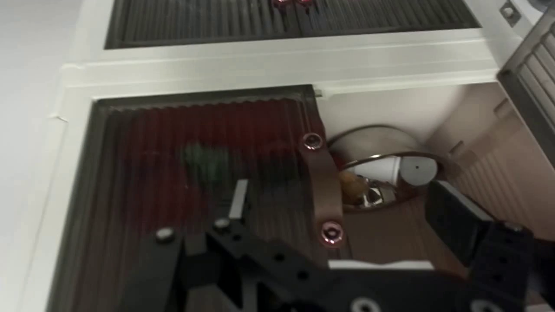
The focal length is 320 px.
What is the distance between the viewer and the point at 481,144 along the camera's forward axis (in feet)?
1.304

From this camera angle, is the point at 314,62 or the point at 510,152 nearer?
the point at 314,62

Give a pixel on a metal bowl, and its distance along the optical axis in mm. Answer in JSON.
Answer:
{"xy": [377, 143], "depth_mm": 389}

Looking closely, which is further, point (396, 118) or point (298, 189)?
point (396, 118)

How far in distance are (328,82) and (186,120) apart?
13.1 cm

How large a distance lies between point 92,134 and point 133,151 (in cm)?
3.9

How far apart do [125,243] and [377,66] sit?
0.260m

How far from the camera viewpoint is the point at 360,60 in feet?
0.990

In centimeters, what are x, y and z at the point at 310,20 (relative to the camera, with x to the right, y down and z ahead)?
(3.4, -14.9, 34.7)

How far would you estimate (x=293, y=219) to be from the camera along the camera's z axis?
23.9cm

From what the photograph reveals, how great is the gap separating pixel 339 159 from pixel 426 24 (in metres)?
0.176

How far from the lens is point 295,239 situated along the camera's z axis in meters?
0.231

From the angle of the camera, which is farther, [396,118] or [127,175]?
[396,118]

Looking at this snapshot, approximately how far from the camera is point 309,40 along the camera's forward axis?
12.39 inches

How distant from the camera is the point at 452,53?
12.36 inches

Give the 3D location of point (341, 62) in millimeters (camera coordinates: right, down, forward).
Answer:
(59, -90, 300)

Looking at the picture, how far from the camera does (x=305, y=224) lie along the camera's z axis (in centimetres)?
23.7

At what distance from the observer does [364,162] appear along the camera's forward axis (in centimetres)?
37.4
